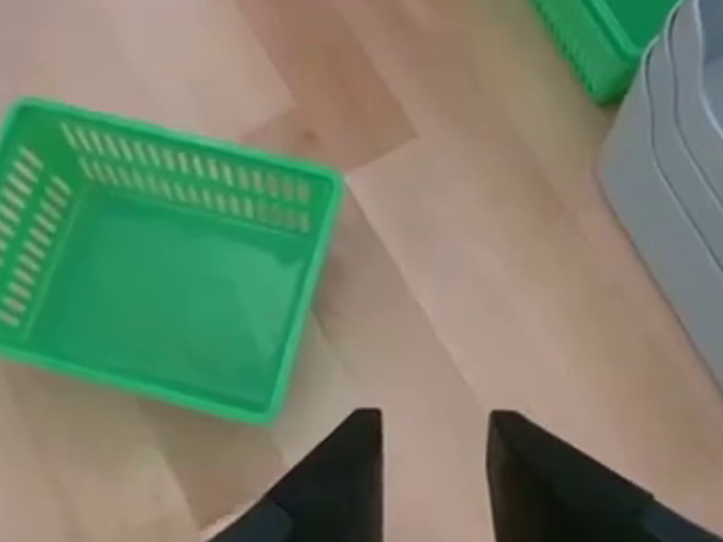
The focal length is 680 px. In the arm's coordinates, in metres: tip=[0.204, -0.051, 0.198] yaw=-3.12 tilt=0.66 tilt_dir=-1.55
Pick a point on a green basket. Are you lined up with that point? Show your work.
Green basket: at (131, 265)
Going straight down, the gripper lands at: (389, 518)
Offset right in the picture ≈ -0.128 m
Offset up in the picture ≈ 0.121 m
Picture right, in the arm's axes = (cos(yaw), sin(yaw)) = (cos(-3.12), sin(-3.12)) = (-1.000, -0.022)
Picture up, in the arm's axes = (-sin(yaw), cos(yaw)) = (0.022, -1.000)
Move = offset right × picture right + offset up × picture up = -0.128 × (-1.000, -0.022) + 0.121 × (0.022, -1.000) = (0.131, -0.118) m
New position = tip + move = (0.204, -0.051) + (0.131, -0.118) = (0.335, -0.169) m
Length of the move = √(0.131² + (-0.118)²) = 0.176 m
Lined up (within 0.02 m)? 0.176 ≥ 0.02, so no
